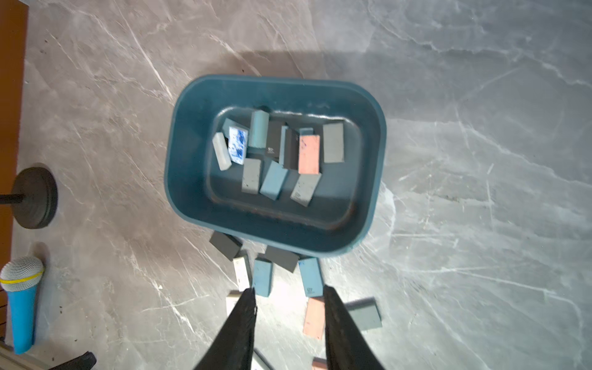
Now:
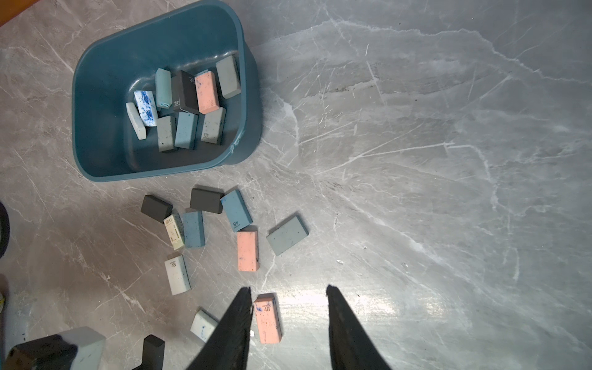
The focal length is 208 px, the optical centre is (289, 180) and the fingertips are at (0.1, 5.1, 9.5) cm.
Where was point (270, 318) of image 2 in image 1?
out of view
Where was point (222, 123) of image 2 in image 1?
[316, 188]
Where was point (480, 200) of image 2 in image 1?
[563, 353]
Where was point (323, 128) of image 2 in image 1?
[421, 228]
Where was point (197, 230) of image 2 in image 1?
[267, 281]
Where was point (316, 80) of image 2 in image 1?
[426, 178]
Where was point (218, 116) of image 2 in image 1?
[314, 180]
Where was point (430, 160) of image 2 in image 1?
[525, 300]
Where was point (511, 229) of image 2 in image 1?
out of view
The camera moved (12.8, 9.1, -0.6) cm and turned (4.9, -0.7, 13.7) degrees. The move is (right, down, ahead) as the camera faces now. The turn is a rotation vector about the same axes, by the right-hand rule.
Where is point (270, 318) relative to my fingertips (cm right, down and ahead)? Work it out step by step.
Same point in image 1: out of view, so can't triangulate
Depth by eye ≈ 24.2 cm
Right of the camera ≈ -2.2 cm
Down from the camera ≈ 15.0 cm
Offset = (right, down, depth) - fingertips = (-2.2, 15.0, 24.2) - (0.1, 5.1, 9.5) = (-2.3, 9.9, 14.7) cm
Would the fingertips close on that exact spot? no
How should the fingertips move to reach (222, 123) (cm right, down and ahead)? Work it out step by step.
Same point in image 1: (316, 188)
Lens distortion: small
Without the rotation = (316, 188) rotated by (-4.9, 0.7, -13.7) degrees = (322, 199)
Parallax in x = 322 - 222 = 100 px
Pixels from centre = 322 - 289 = 33 px
Depth = (focal length × move right - pixels from centre × move ahead) / parallax = (208 × 12.8 - 33 × (-0.6)) / 100 = (2662.4 - (-19.8)) / 100 = 2682.2 / 100 = 26.8 cm
Right of the camera ≈ -8.6 cm
Down from the camera ≈ -6.8 cm
Offset = (right, down, depth) - fingertips = (-8.6, -6.8, 26.8) - (0.1, 5.1, 9.5) = (-8.7, -11.9, 17.3) cm
Would the fingertips close on that exact spot? no
